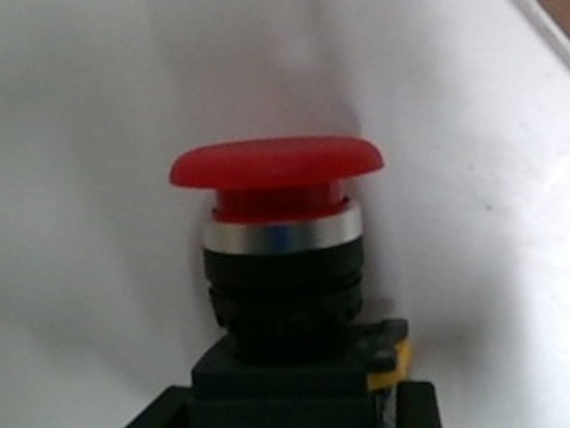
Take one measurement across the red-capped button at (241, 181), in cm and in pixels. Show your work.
True span: about 3.2 cm
Edges: (176, 185), (354, 175)
Apparent span = sqrt((354 - 176)^2 + (185 - 175)^2) = 178 px
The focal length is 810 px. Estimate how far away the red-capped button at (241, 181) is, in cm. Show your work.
Depth = focal length * true span / apparent span = 810 * 3.2 / 178 = 14.6 cm
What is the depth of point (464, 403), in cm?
17.2
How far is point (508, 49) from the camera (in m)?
0.16
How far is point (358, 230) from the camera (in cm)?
15.1
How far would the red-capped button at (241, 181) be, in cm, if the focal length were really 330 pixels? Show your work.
Depth = focal length * true span / apparent span = 330 * 3.2 / 178 = 5.9 cm
